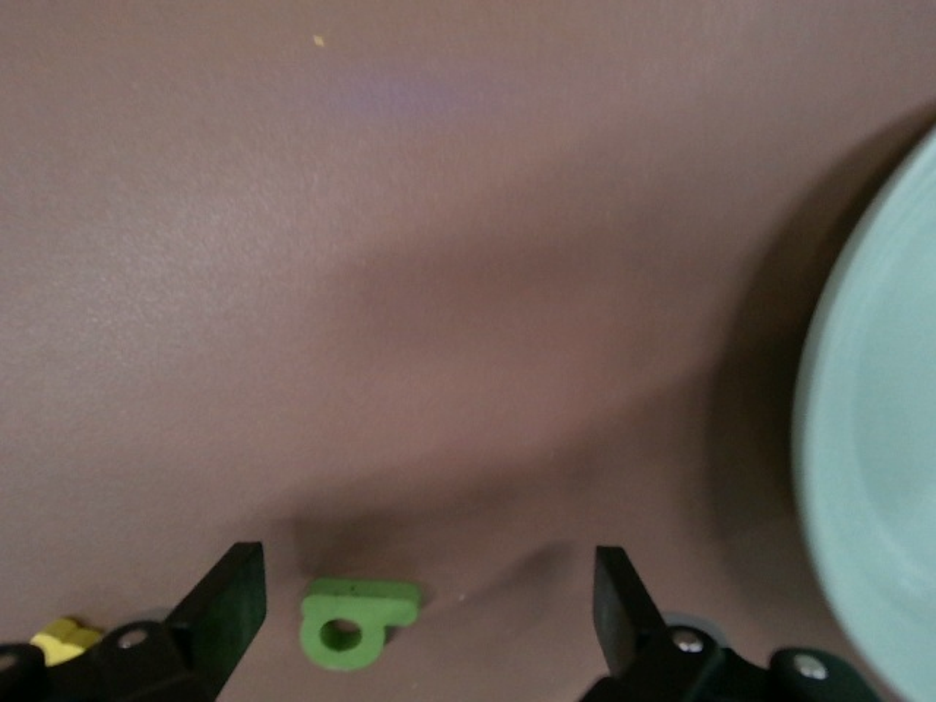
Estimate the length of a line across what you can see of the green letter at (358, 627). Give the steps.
Physical size ≈ 2.5 cm
Endpoints: (357, 668), (361, 579)
Apparent size = √((361 - 357)² + (668 - 579)²) = 89 px
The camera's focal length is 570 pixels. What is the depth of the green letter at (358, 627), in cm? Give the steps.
Depth = focal length × physical size / apparent size = 570 × 2.5 / 89 = 16.0 cm
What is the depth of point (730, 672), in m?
0.101
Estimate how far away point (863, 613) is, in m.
0.145
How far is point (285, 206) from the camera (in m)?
0.145
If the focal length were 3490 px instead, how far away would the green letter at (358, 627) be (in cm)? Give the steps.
Depth = focal length × physical size / apparent size = 3490 × 2.5 / 89 = 98.0 cm
